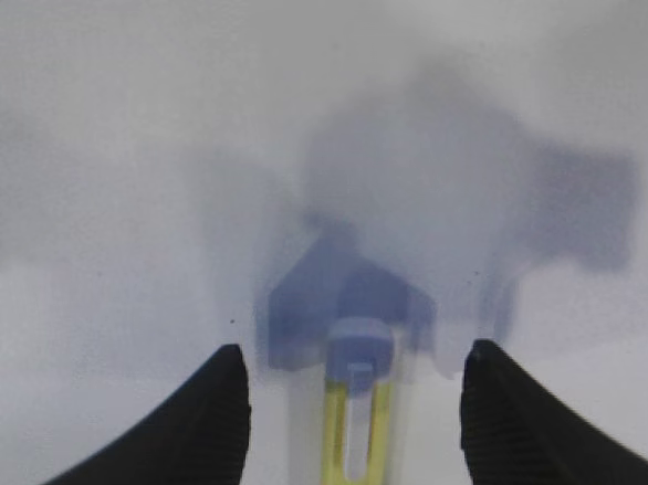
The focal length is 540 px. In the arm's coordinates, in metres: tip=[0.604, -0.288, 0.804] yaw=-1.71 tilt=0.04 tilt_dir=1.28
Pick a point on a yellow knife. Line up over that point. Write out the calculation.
Yellow knife: at (361, 453)
Spot straight below the gripper: (350, 357)
Gap right in the picture ≈ 0.003 m
Gap up in the picture ≈ -0.022 m
Picture right, in the arm's axes = (cos(yaw), sin(yaw)) = (cos(-1.71), sin(-1.71)) = (-0.139, -0.990)
Picture up, in the arm's axes = (-sin(yaw), cos(yaw)) = (0.990, -0.139)
Move = gap right * picture right + gap up * picture up = 0.003 * (-0.139, -0.990) + (-0.022) * (0.990, -0.139) = (-0.022, 0.000) m
New position = tip + move = (0.604, -0.288) + (-0.022, 0.000) = (0.582, -0.288) m
Distance to move = sqrt((-0.022)^2 + 0.000^2) = 0.022 m
Lined up to begin with (within 0.02 m)? 0.022 >= 0.02, so no
